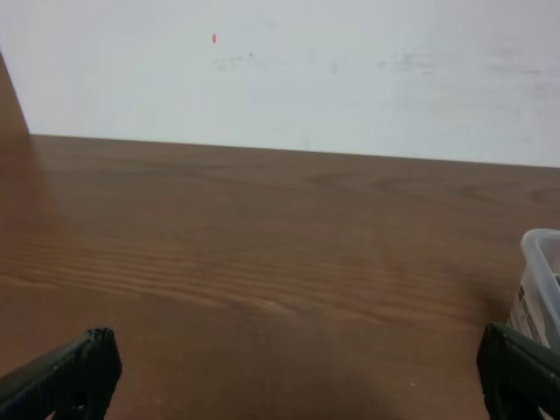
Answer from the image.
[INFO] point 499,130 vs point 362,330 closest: point 362,330
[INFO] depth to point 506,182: 53.0 cm
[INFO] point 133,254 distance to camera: 39.4 cm
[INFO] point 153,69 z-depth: 59.2 cm
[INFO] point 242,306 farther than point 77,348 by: 25.2 cm
